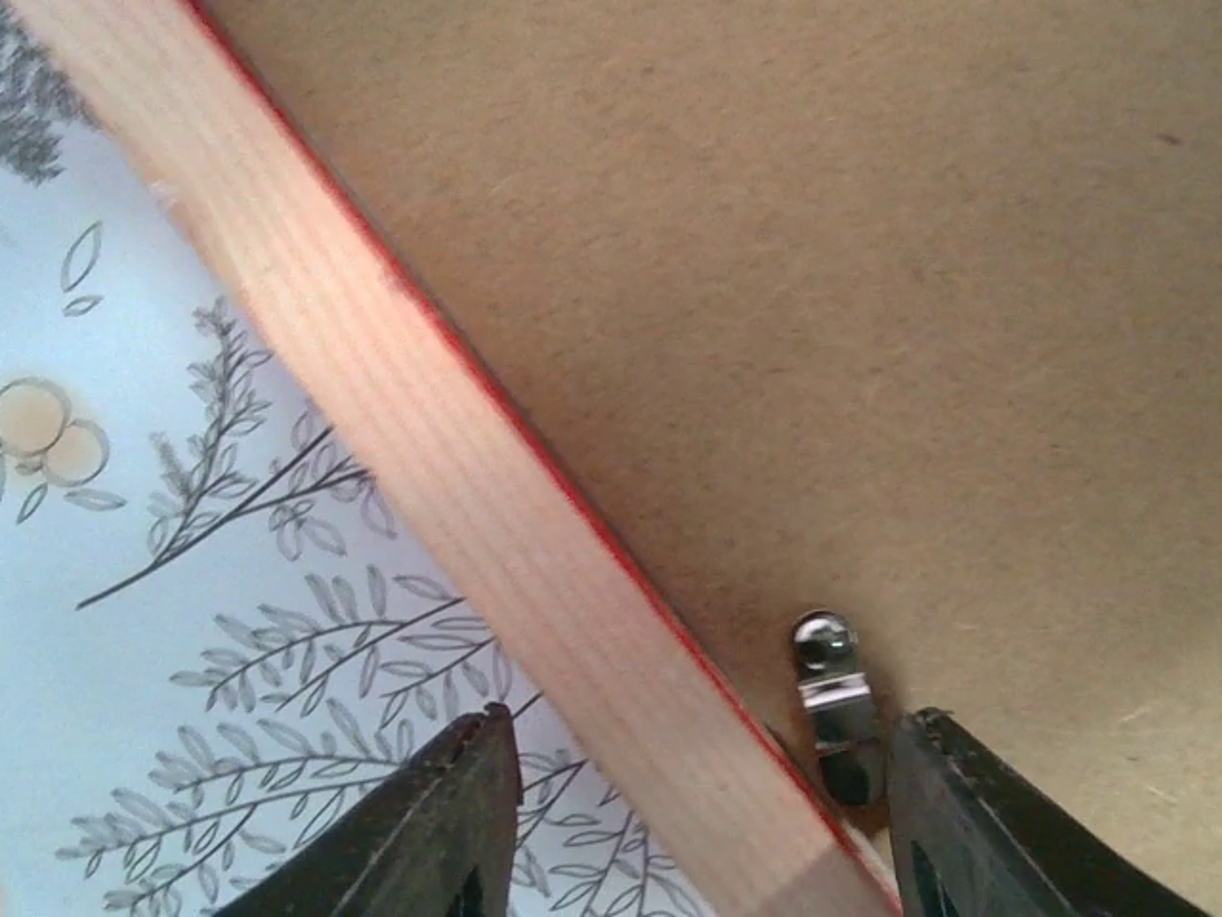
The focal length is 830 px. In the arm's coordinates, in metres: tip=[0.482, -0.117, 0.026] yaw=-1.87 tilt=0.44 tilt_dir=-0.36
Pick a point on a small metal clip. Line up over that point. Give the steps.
Small metal clip: at (835, 696)
Where the gripper would land: (701, 755)
Offset right in the picture ≈ 0.016 m
Offset up in the picture ≈ 0.005 m
Picture right, in the arm's axes = (cos(yaw), sin(yaw)) = (cos(-1.87), sin(-1.87)) = (-0.295, -0.956)
Picture up, in the arm's axes = (-sin(yaw), cos(yaw)) = (0.956, -0.295)
Move = offset right * picture right + offset up * picture up = 0.016 * (-0.295, -0.956) + 0.005 * (0.956, -0.295) = (0.000, -0.017) m
Target = tip + move = (0.482, -0.117) + (0.000, -0.017) = (0.482, -0.134) m
Distance to move = sqrt(0.000^2 + (-0.017)^2) = 0.017 m
Lined up before the move (within 0.02 m)? 0.017 < 0.02, so yes
